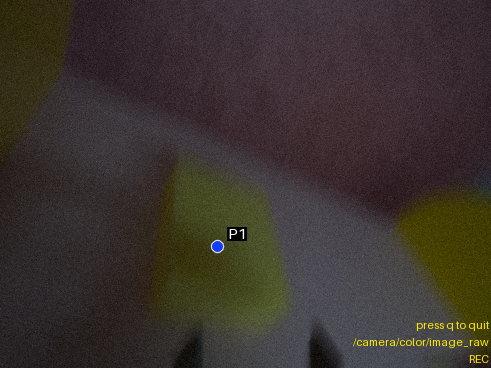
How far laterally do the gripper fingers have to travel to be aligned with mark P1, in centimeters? left 1.9
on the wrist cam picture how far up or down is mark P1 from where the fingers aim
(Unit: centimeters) up 0.8
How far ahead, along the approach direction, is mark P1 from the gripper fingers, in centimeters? 4.8
